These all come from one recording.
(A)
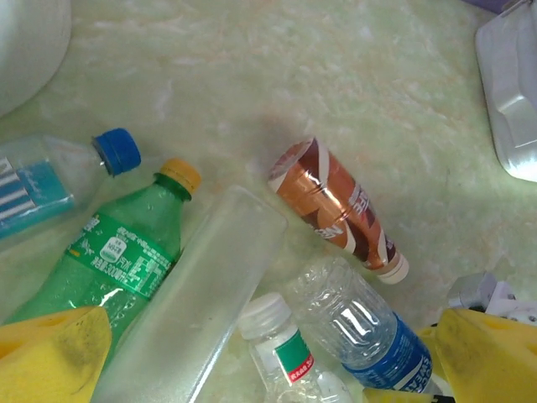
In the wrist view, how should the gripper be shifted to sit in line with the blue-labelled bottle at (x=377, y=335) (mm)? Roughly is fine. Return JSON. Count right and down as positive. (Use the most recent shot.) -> {"right_mm": 81, "down_mm": 143}
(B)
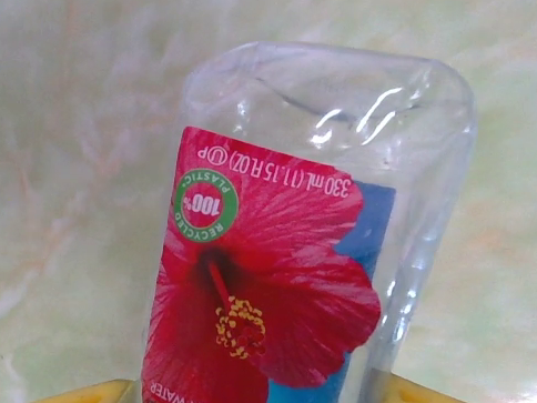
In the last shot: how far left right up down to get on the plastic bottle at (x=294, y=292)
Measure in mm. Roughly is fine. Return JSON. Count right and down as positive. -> {"right_mm": 9, "down_mm": -27}
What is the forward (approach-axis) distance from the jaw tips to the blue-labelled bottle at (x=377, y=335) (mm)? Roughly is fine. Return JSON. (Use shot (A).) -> {"result_mm": 105}
